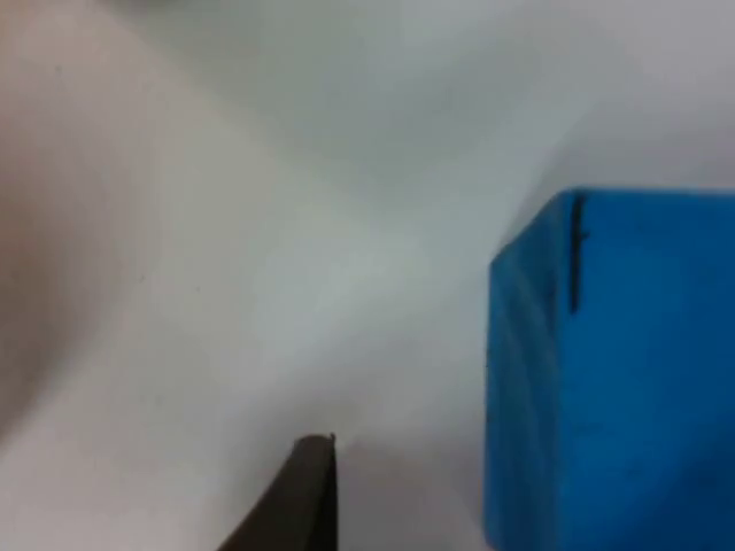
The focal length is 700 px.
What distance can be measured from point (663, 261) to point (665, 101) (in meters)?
0.072

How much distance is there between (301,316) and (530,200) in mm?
49

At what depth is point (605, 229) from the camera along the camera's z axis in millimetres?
80

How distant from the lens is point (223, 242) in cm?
13.3

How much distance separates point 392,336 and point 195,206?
4.5 centimetres

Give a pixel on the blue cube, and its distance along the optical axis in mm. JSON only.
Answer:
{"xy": [614, 367], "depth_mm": 79}

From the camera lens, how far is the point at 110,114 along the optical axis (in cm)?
13.6

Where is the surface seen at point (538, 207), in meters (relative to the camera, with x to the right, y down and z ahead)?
(0.033, -0.017, 0.136)

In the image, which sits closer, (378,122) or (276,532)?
(276,532)

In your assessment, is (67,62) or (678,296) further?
(67,62)

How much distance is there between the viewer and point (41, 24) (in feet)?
0.455

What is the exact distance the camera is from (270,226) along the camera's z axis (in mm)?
134

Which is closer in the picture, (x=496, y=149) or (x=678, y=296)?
(x=678, y=296)

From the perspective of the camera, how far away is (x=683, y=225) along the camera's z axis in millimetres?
81

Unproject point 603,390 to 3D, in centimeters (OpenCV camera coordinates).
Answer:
(2.6, 1.1, 7.8)

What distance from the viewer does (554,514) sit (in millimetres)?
78

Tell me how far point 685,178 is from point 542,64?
0.116ft

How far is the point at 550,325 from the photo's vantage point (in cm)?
8.3
